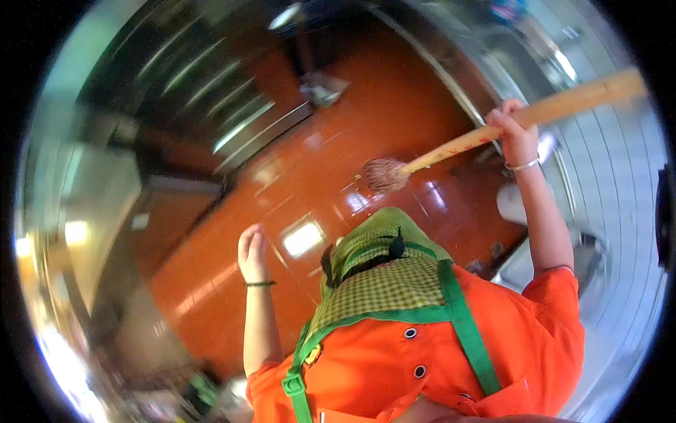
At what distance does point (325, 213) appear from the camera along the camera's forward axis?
1.676 m

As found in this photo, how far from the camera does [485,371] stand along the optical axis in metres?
0.121

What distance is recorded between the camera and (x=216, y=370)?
1.274m

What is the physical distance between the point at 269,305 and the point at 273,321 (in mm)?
32

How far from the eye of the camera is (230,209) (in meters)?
1.271

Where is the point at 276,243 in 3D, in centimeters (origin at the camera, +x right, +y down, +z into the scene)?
(-44.1, 15.9, 135.1)

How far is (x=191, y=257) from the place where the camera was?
49.39 inches

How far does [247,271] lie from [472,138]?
0.472m

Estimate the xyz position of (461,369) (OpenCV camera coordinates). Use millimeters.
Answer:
(97, 125, 127)

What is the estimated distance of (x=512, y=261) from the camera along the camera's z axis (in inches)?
42.04

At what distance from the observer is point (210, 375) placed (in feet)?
4.281

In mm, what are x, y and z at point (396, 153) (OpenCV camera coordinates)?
(450, -565, 1791)

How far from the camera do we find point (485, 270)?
4.135 feet

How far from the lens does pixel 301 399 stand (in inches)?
6.33
